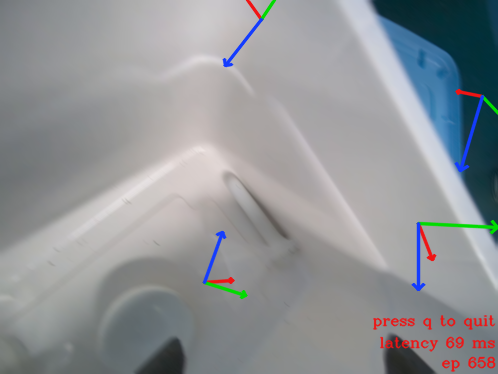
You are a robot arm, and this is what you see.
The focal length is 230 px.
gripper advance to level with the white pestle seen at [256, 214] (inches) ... 5.6
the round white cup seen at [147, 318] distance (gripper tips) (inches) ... 6.1
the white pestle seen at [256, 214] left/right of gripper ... left
